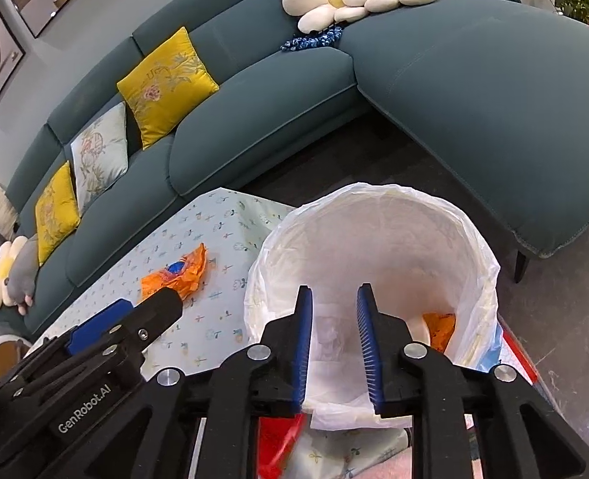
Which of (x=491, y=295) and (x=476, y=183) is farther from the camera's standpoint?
(x=476, y=183)

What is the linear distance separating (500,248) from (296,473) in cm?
70.6

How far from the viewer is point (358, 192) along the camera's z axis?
1.102 ft

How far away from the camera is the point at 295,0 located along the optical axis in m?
0.98

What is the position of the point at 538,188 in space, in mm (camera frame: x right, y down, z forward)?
(342, -68, 312)

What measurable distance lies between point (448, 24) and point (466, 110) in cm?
41.5

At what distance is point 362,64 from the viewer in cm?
73.7

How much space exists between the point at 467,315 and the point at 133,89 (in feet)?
4.70

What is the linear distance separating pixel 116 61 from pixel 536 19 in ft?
5.68

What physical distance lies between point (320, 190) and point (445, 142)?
2.035 feet

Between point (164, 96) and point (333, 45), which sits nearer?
point (333, 45)

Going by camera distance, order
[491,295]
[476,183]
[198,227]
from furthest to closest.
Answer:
[198,227]
[476,183]
[491,295]

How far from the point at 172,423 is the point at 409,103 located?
66.3 cm

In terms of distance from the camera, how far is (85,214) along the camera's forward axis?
3.721 ft

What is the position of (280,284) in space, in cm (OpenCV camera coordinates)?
(-1.7, 5.3, 34.5)

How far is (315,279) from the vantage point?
1.314ft

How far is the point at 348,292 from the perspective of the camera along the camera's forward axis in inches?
17.53

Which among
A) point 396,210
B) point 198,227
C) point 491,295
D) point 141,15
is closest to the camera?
point 491,295

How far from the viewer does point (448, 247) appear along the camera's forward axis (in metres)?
0.30

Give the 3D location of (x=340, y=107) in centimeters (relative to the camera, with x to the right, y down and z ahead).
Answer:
(13.8, -41.4, 86.1)

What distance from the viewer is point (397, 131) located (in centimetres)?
105.2

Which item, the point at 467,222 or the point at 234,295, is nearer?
the point at 467,222

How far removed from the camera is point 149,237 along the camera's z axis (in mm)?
595
